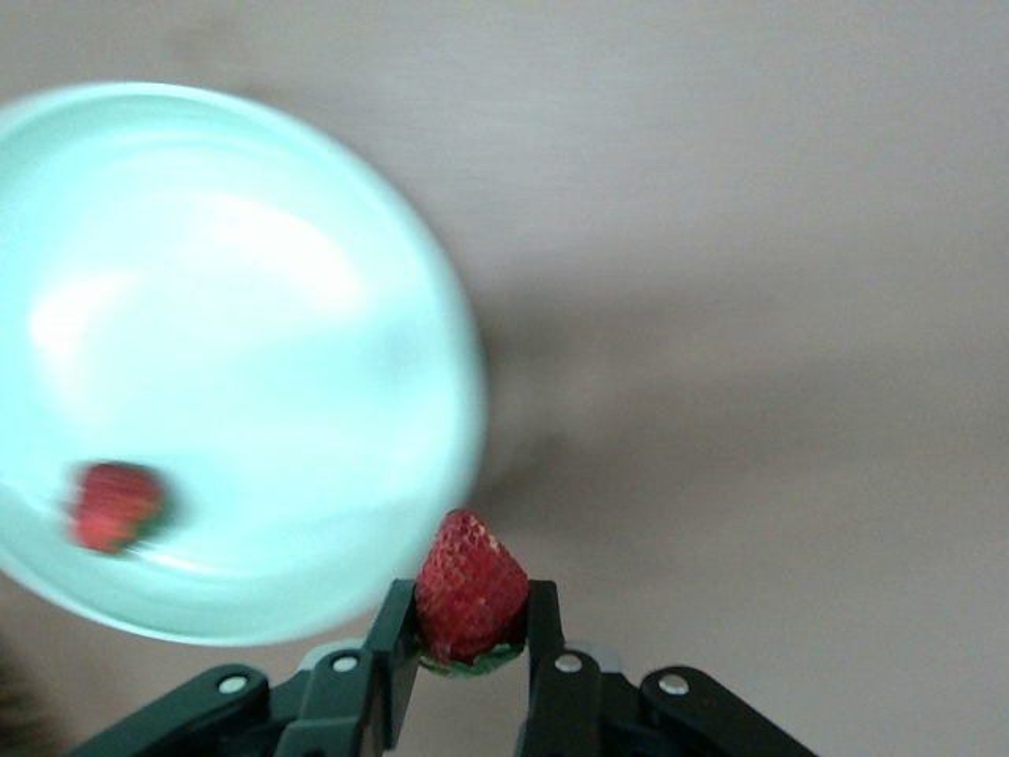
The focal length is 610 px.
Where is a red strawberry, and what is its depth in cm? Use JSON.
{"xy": [469, 582], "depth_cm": 13.9}
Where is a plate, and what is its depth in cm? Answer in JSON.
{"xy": [237, 316], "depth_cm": 22.2}
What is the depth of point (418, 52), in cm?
20.6
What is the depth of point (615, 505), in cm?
24.4
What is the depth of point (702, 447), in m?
0.237
